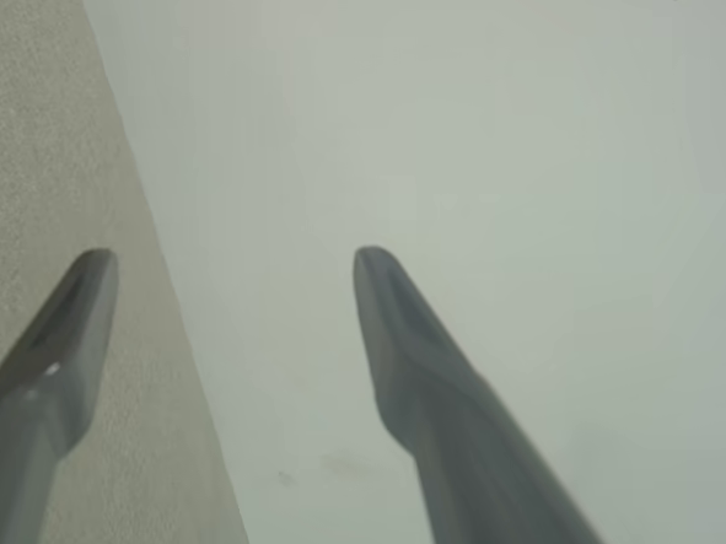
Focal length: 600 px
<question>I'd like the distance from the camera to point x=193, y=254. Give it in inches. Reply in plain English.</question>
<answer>The z-distance from the camera to point x=193, y=254 is 27.9 inches.</answer>
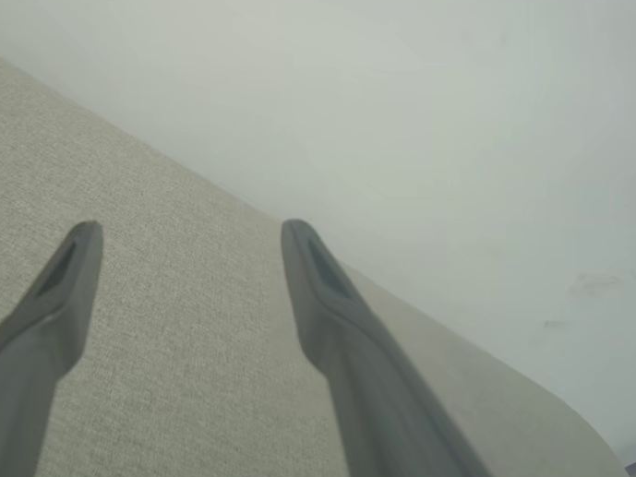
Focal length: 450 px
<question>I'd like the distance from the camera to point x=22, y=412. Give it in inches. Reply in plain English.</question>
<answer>The z-distance from the camera to point x=22, y=412 is 2.4 inches.</answer>
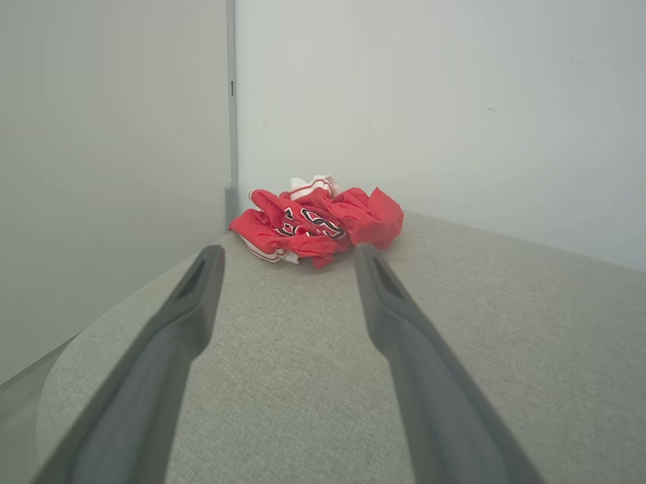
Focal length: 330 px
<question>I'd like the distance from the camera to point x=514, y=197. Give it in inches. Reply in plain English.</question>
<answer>The z-distance from the camera to point x=514, y=197 is 26.1 inches.</answer>
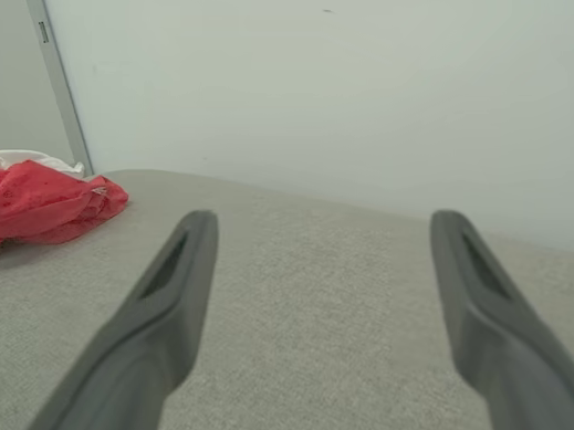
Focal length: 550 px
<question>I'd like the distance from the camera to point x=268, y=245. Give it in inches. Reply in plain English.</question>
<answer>The z-distance from the camera to point x=268, y=245 is 17.5 inches.</answer>
